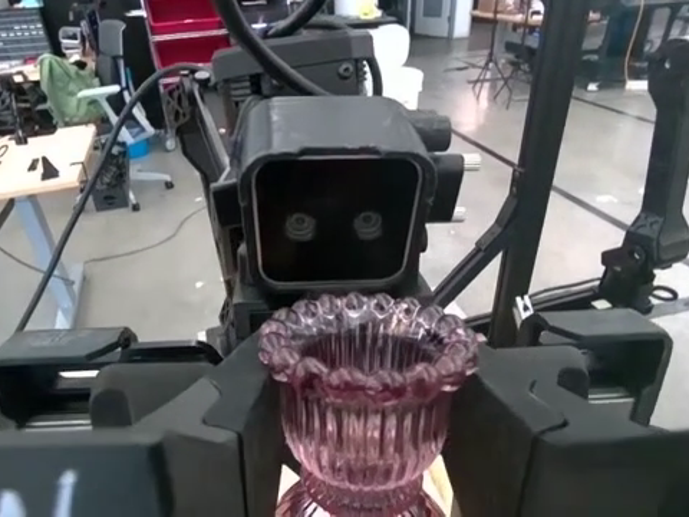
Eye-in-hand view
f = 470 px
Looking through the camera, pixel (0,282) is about eight feet away.
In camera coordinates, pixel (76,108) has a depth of nine feet.
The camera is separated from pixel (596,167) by twelve feet.
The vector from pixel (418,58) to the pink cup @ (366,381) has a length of twenty feet.
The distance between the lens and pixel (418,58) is nineteen feet.
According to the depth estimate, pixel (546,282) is eight feet from the camera.
